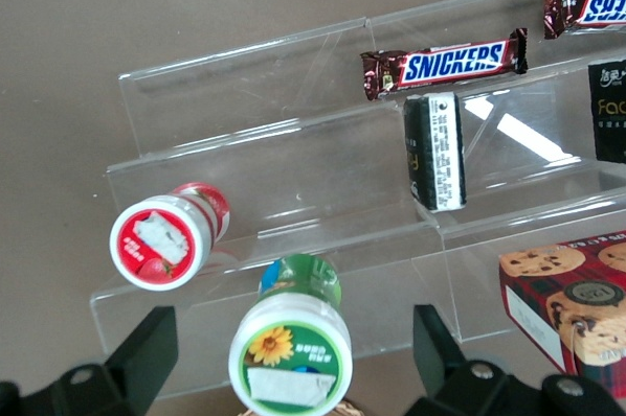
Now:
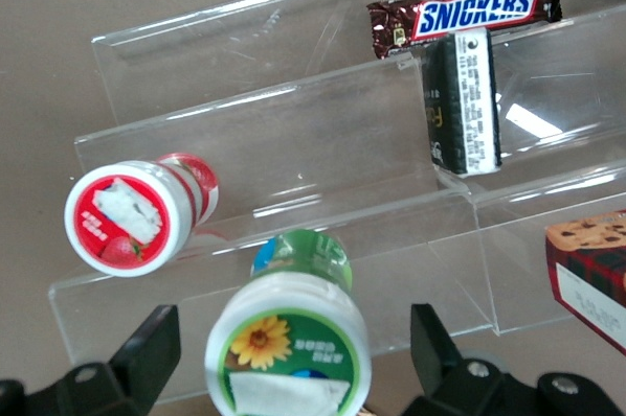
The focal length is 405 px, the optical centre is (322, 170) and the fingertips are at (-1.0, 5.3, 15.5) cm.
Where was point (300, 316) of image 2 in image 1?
[300, 327]
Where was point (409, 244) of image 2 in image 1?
[389, 265]
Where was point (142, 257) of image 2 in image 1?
[172, 275]
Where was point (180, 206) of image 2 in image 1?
[203, 234]
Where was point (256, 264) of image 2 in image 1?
[264, 283]
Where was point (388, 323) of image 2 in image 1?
[371, 331]
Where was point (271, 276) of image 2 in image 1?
[277, 296]
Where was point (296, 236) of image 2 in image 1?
[296, 261]
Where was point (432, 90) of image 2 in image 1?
[411, 139]
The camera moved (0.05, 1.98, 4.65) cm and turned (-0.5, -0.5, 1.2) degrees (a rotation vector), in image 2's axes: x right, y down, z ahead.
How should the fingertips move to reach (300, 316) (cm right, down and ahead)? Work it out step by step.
Match in image 1: (300, 327)
Lens distortion: small
Corrected for the turn = (300, 327) rotated by (0.5, 0.5, -1.2) degrees = (307, 323)
Shift in x = 307 - 300 = 7 px, too small to triangulate
Estimated depth ≈ 12.6 cm
Right of the camera = (x - centre x) * depth / focal length = (300 - 322) * 12.6 / 405 = -0.7 cm
Down from the camera = (y - centre y) * depth / focal length = (316 - 170) * 12.6 / 405 = 4.5 cm
Offset = (right, down, depth) - fingertips = (-0.7, 4.5, 12.6) - (-1.0, 5.3, 15.5) = (0.3, -0.8, -2.9) cm
Would the fingertips close on that exact spot? maybe
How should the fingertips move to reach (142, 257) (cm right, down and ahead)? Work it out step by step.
Match in image 1: (172, 275)
Lens distortion: small
Corrected for the turn = (172, 275) rotated by (0.5, 0.5, -1.2) degrees = (179, 274)
Shift in x = 179 - 142 = 37 px
Pixels from centre = 179 - 322 = -143 px
Depth = (focal length * move right - pixels from centre * move ahead) / shift = (405 * 0.05 - (-143) * 4.65) / 37 = (20.25 - (-664.95)) / 37 = 685.2 / 37 = 18.5 cm
Right of the camera = (x - centre x) * depth / focal length = (142 - 322) * 18.5 / 405 = -8.2 cm
Down from the camera = (y - centre y) * depth / focal length = (257 - 170) * 18.5 / 405 = 4.0 cm
Offset = (right, down, depth) - fingertips = (-8.2, 4.0, 18.5) - (-1.0, 5.3, 15.5) = (-7.2, -1.3, 3.0) cm
Would the fingertips close on that exact spot? no
